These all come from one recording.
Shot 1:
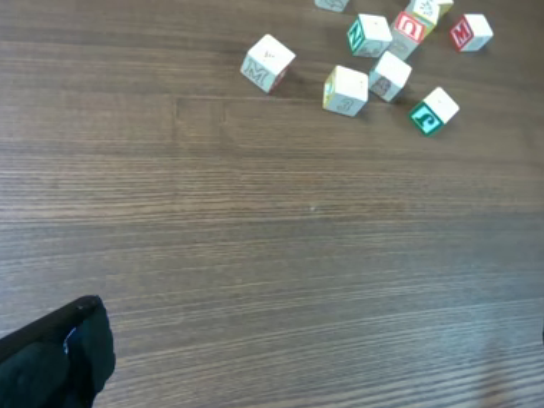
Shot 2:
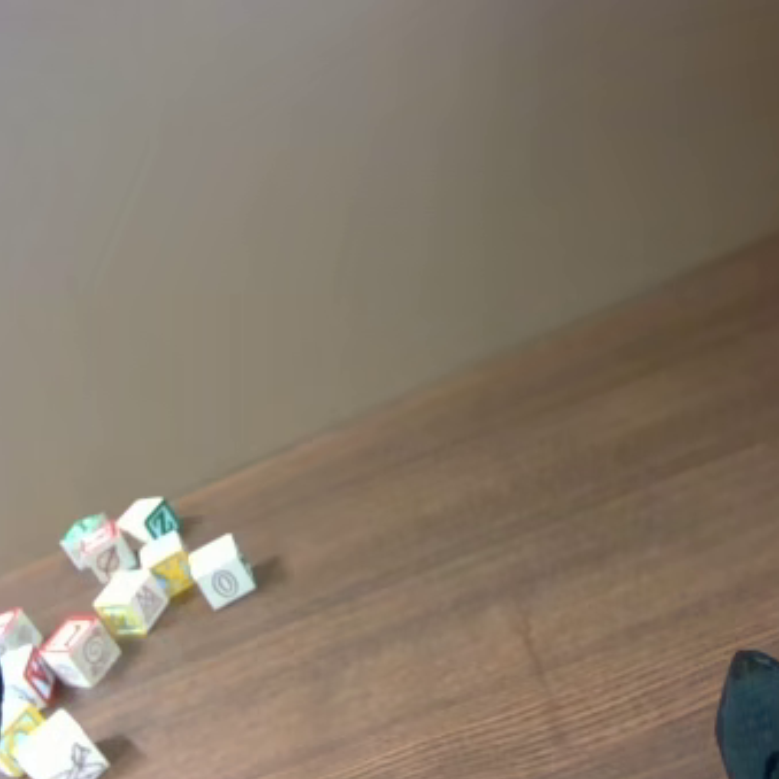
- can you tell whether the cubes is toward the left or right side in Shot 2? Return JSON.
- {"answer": "left"}
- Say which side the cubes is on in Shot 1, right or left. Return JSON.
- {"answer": "right"}
